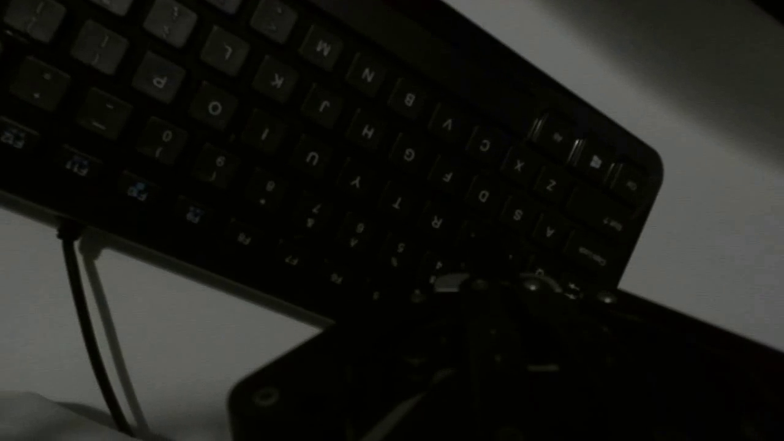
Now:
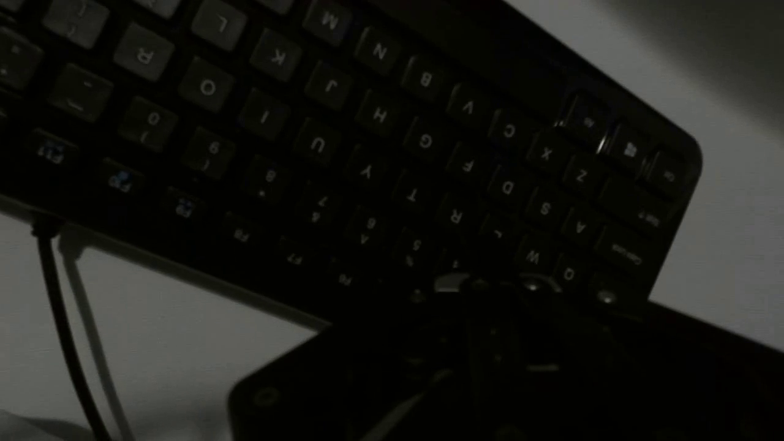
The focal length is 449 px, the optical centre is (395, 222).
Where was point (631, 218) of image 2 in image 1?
[597, 224]
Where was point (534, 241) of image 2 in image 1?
[508, 244]
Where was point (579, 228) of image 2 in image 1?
[549, 232]
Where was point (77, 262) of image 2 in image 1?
[96, 262]
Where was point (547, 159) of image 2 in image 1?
[520, 170]
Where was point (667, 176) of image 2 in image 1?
[629, 185]
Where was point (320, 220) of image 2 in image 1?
[314, 226]
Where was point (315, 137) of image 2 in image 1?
[310, 151]
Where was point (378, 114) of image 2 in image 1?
[366, 130]
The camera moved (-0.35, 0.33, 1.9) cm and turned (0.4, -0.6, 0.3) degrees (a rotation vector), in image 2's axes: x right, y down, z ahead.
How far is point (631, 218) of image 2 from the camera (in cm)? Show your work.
In image 1: (597, 224)
Lens distortion: small
With the camera's turn undone = (597, 224) rotated by (-0.4, 0.6, -0.3) degrees = (603, 226)
Disparity in x = 603 - 631 = -28 px
Pixels from centre = 603 - 395 = 208 px
Depth = (focal length · move right - pixels from centre · move ahead) / disparity = (449 · (-0.35) - 208 · 1.9) / (-28) = (-157.15 - 395.2) / (-28) = -552.35 / (-28) = 19.7 cm
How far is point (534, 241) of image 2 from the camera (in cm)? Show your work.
In image 1: (508, 244)
Lens distortion: small
With the camera's turn undone = (508, 244) rotated by (-0.4, 0.6, -0.3) degrees = (513, 247)
Disparity in x = 513 - 534 = -21 px
Pixels from centre = 513 - 395 = 118 px
Depth = (focal length · move right - pixels from centre · move ahead) / disparity = (449 · (-0.35) - 118 · 1.9) / (-21) = (-157.15 - 224.2) / (-21) = -381.35 / (-21) = 18.2 cm
